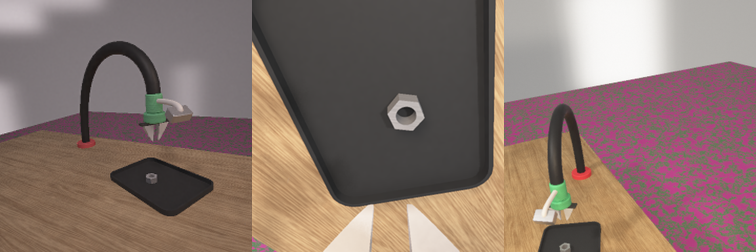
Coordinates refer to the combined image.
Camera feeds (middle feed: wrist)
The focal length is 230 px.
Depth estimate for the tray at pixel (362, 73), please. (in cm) roughly 21.8 cm
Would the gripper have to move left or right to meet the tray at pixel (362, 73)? left
